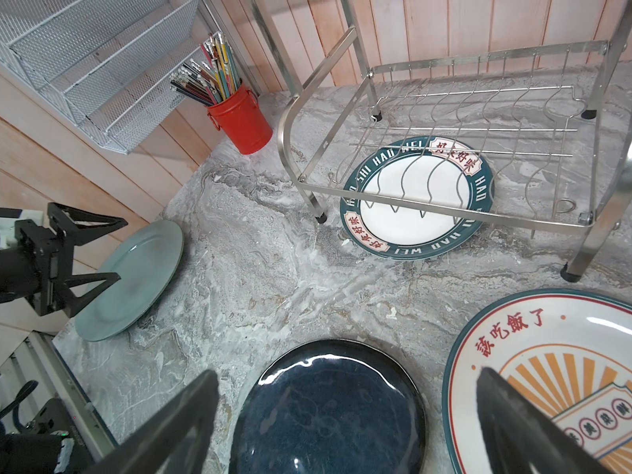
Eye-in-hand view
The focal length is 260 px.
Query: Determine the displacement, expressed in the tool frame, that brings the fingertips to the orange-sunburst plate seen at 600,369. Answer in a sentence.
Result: You'd move 20.7 centimetres to the right, 10.0 centimetres down and 8.0 centimetres forward.
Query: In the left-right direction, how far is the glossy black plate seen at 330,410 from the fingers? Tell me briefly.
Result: That's 1.3 centimetres to the left.
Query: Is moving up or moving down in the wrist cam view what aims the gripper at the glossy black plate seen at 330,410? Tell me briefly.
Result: Move the hand down.
